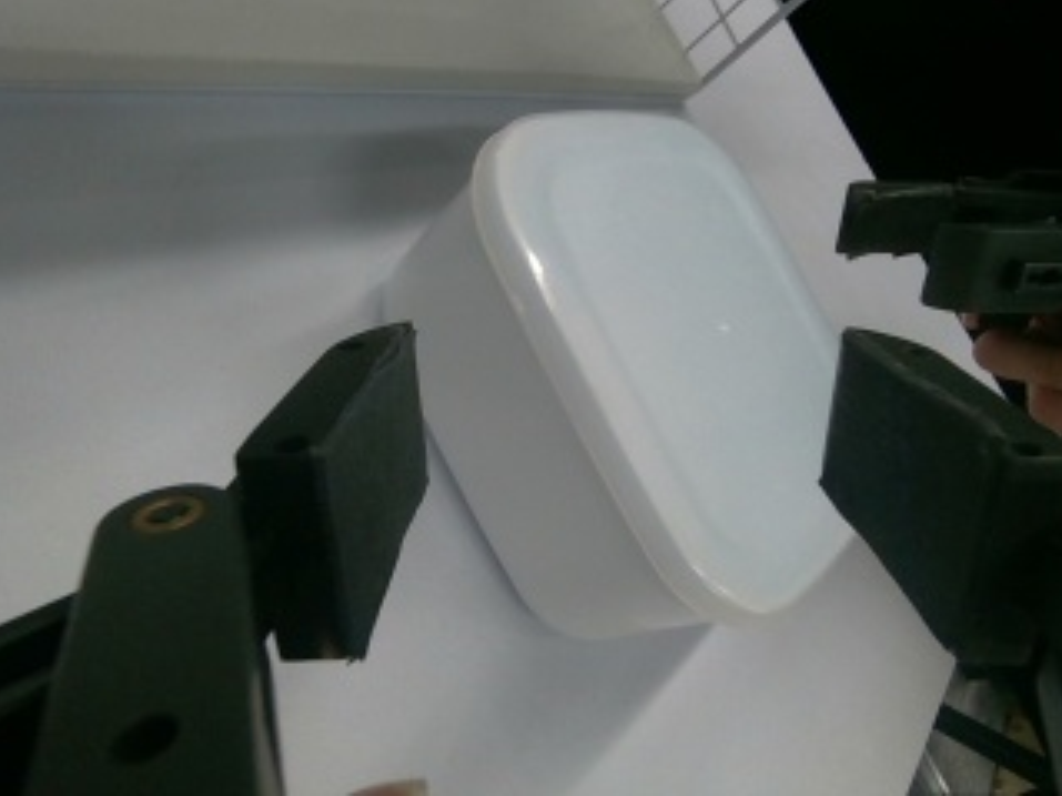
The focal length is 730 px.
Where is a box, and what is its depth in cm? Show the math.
Pixel: (657, 348)
Endpoints: (493, 134), (761, 618)
Span in the image = √((761 − 493)² + (618 − 134)²) = 553 px
Real span ≈ 11.7 cm
Depth = focal length × real span / span in the image = 730 × 11.7 / 553 = 15.4 cm
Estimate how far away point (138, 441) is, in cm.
14.6
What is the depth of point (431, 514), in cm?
18.4
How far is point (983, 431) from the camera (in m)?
0.077
